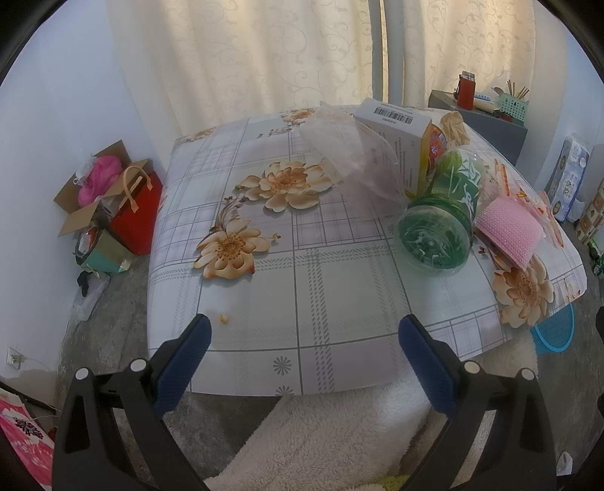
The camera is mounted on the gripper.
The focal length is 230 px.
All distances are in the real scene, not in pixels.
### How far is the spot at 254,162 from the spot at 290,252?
roughly 203 millimeters

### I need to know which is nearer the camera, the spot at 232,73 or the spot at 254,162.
The spot at 254,162 sits closer.

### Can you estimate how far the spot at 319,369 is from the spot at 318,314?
Roughly 47 millimeters in a straight line.

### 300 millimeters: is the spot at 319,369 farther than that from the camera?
no

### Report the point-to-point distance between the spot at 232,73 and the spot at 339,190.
roughly 892 millimeters

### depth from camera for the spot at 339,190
285 millimeters.

